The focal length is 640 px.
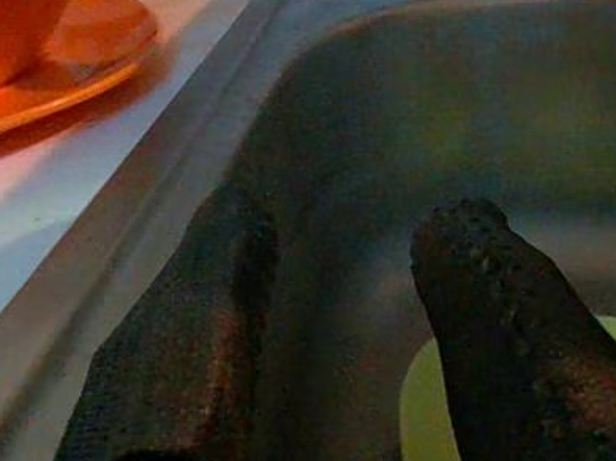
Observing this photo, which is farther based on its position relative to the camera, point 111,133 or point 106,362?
point 111,133

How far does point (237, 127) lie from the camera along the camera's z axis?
0.23m

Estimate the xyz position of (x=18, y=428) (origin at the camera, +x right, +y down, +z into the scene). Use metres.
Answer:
(-0.055, 0.037, 0.122)

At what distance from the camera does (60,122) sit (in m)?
0.24

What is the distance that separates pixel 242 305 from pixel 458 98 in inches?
11.87

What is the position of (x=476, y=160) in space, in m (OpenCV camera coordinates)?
(0.099, -0.042, 0.368)

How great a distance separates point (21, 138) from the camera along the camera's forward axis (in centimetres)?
23.3

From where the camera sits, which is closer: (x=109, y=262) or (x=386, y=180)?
(x=109, y=262)

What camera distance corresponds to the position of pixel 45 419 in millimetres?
124

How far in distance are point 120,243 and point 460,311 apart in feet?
0.36

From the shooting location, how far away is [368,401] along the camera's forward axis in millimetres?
311

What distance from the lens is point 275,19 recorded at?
32.3 centimetres

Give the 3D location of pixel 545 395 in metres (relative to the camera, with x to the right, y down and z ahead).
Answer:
(0.024, 0.017, 0.066)

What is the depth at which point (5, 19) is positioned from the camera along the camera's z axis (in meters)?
0.23

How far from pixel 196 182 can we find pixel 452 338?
0.412 feet

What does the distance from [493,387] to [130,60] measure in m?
0.22

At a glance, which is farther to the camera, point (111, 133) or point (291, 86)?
point (291, 86)

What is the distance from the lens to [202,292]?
71 millimetres

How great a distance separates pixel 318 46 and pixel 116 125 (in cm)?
11.2

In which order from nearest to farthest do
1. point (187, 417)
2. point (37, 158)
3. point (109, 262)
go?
point (187, 417) < point (109, 262) < point (37, 158)

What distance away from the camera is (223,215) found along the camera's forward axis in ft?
0.29

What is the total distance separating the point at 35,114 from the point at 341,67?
155 mm

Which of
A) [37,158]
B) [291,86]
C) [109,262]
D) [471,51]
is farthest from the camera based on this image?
[471,51]
